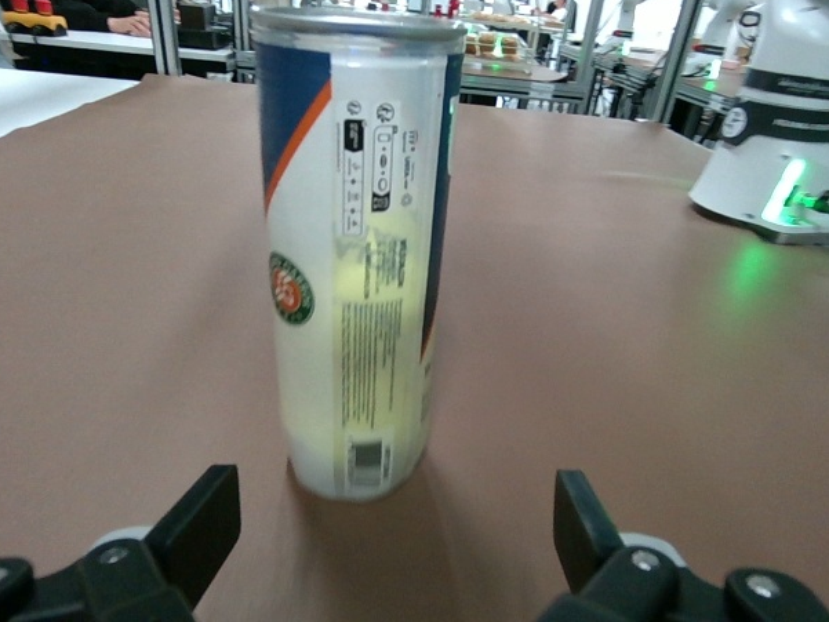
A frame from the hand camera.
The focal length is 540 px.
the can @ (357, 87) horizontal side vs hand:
left
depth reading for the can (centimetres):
16
